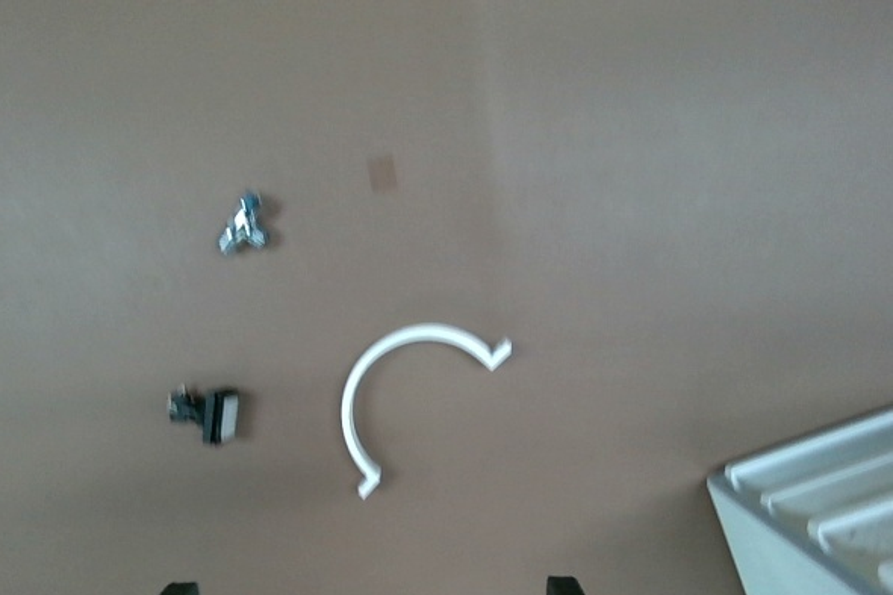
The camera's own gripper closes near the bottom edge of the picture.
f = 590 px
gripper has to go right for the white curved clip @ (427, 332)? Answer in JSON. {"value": true}
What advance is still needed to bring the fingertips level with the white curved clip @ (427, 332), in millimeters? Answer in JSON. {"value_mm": 383}
